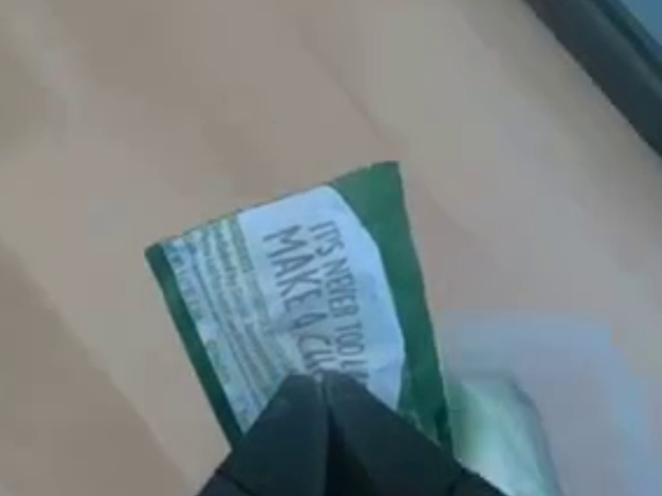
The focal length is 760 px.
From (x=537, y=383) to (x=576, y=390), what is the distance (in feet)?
0.054

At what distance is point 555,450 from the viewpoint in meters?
0.281

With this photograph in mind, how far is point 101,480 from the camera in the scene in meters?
0.223

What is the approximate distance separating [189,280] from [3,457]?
0.477ft

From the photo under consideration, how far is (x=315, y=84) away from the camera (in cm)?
28.7

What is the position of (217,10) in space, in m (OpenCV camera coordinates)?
(-0.043, -0.089, 0.285)

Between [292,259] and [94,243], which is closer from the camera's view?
[292,259]

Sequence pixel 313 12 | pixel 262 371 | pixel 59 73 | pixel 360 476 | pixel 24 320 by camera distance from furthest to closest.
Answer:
1. pixel 313 12
2. pixel 59 73
3. pixel 24 320
4. pixel 262 371
5. pixel 360 476

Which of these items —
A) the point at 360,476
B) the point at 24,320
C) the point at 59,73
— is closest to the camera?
the point at 360,476

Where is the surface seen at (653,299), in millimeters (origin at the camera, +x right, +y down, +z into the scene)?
(123, 20, 308)

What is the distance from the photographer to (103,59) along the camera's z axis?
268mm

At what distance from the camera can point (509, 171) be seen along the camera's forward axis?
299 mm

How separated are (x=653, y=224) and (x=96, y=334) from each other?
22.1 centimetres

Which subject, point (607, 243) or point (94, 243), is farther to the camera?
point (607, 243)

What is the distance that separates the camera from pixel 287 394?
0.089 meters

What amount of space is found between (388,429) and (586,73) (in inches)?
10.94

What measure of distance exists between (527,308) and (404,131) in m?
0.080

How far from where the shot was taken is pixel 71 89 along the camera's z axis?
0.856 ft

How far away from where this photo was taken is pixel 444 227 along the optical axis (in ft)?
0.931

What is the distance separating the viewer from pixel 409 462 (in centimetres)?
7.4

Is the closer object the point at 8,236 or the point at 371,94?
the point at 8,236

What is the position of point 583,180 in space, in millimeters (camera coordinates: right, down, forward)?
(97, -26, 310)

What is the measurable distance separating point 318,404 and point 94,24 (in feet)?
0.740
